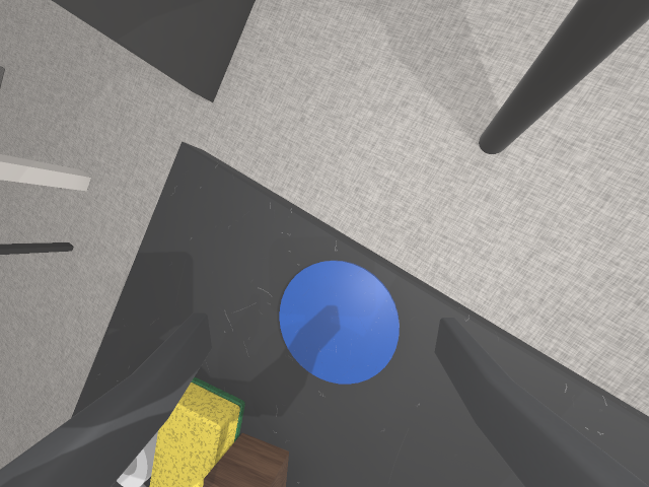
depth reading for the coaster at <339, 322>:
0.190m
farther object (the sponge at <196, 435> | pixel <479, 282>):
pixel <479, 282>
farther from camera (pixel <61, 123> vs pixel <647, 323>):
pixel <61, 123>
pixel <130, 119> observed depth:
1.413m
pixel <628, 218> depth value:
0.789m
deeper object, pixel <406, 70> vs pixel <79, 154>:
pixel <79, 154>
